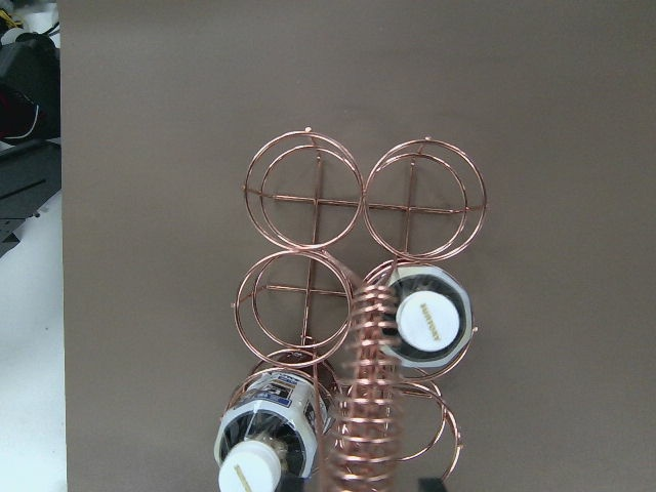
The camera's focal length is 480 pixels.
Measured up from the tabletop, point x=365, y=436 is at 19 cm.
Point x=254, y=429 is 17 cm above the tabletop.
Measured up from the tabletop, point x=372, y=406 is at 18 cm.
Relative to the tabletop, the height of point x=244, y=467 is 20 cm.
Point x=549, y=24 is 0 cm above the tabletop.
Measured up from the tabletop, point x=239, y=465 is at 20 cm.
